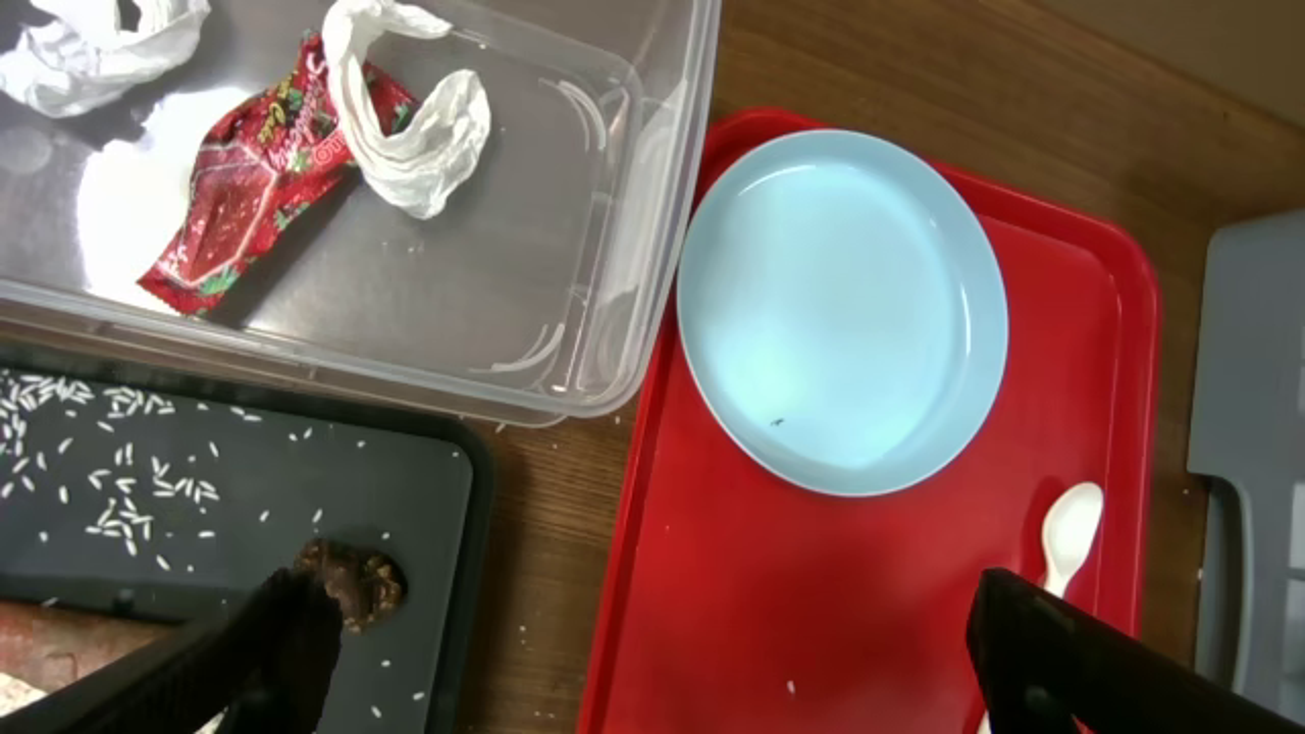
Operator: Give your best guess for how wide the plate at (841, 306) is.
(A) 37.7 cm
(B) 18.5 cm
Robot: (B) 18.5 cm
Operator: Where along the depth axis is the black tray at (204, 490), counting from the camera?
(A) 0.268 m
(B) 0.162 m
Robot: (A) 0.268 m
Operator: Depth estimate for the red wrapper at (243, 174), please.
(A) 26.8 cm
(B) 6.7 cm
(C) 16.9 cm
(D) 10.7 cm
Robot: (A) 26.8 cm
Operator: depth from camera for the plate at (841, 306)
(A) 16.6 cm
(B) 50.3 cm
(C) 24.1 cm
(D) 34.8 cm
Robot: (D) 34.8 cm
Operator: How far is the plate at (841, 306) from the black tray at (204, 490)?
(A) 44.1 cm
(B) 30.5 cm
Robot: (B) 30.5 cm
